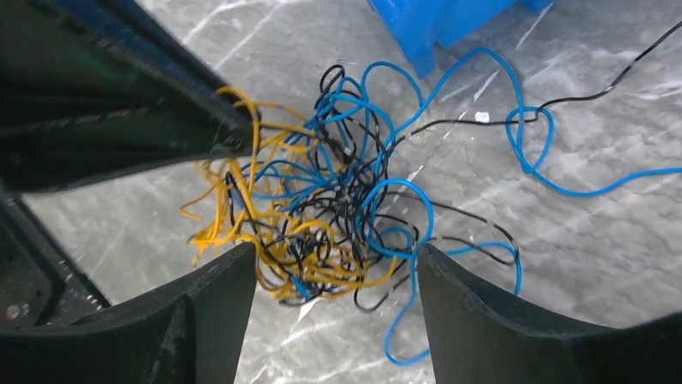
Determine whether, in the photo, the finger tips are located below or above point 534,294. above
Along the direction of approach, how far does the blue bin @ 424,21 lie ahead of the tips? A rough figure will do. 42 mm
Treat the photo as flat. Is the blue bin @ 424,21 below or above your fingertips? above
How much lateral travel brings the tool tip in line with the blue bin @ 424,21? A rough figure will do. 30 mm right
